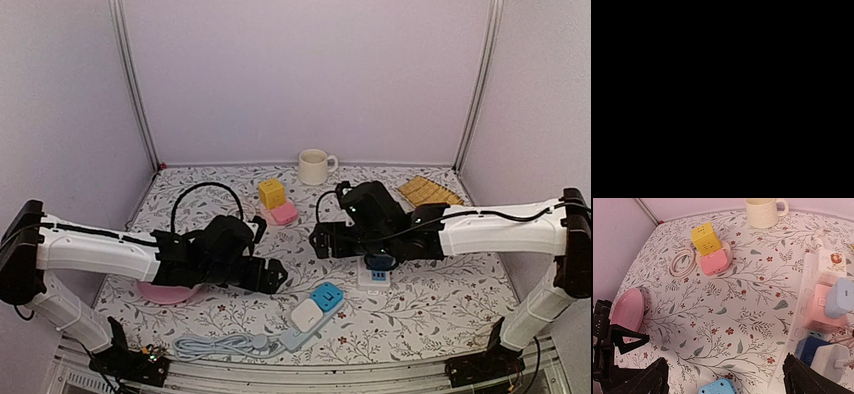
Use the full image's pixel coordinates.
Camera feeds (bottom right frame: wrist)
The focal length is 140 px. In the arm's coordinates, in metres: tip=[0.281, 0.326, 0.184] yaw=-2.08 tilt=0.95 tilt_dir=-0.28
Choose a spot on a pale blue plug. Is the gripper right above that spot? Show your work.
Pale blue plug: pixel (844, 296)
Spot straight below the gripper: (754, 361)
Gap right in the image ≈ 0.134 m
Gap up in the image ≈ 0.056 m
Image right, in the arm's axes = (cos(yaw), sin(yaw)) = (cos(-2.08), sin(-2.08)) = (-0.487, -0.873)
Image up, in the arm's axes = (-sin(yaw), cos(yaw)) = (0.873, -0.487)
Move = gap right · image right + gap up · image up = 0.134 · (-0.487, -0.873) + 0.056 · (0.873, -0.487) = (-0.016, -0.144) m
Target = tip + move = (0.281, 0.326) + (-0.016, -0.144) = (0.265, 0.182) m
Distance to move = √((-0.016)² + (-0.144)²) = 0.145 m
Lined up (within 0.02 m)? 0.145 ≥ 0.02, so no
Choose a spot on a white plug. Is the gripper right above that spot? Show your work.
White plug: pixel (833, 359)
Spot straight below the gripper: (754, 361)
Gap right in the image ≈ 0.100 m
Gap up in the image ≈ -0.011 m
Image right, in the arm's axes = (cos(yaw), sin(yaw)) = (cos(-2.08), sin(-2.08)) = (-0.487, -0.873)
Image up, in the arm's axes = (-sin(yaw), cos(yaw)) = (0.873, -0.487)
Move = gap right · image right + gap up · image up = 0.100 · (-0.487, -0.873) + (-0.011) · (0.873, -0.487) = (-0.058, -0.082) m
Target = tip + move = (0.281, 0.326) + (-0.058, -0.082) = (0.223, 0.244) m
Distance to move = √((-0.058)² + (-0.082)²) = 0.100 m
Lined up (within 0.02 m)? 0.100 ≥ 0.02, so no
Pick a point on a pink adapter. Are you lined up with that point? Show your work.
Pink adapter: pixel (823, 308)
Spot straight below the gripper: (754, 361)
Gap right in the image ≈ 0.119 m
Gap up in the image ≈ 0.058 m
Image right, in the arm's axes = (cos(yaw), sin(yaw)) = (cos(-2.08), sin(-2.08)) = (-0.487, -0.873)
Image up, in the arm's axes = (-sin(yaw), cos(yaw)) = (0.873, -0.487)
Move = gap right · image right + gap up · image up = 0.119 · (-0.487, -0.873) + 0.058 · (0.873, -0.487) = (-0.007, -0.132) m
Target = tip + move = (0.281, 0.326) + (-0.007, -0.132) = (0.274, 0.194) m
Distance to move = √((-0.007)² + (-0.132)²) = 0.132 m
Lined up (within 0.02 m)? 0.132 ≥ 0.02, so no
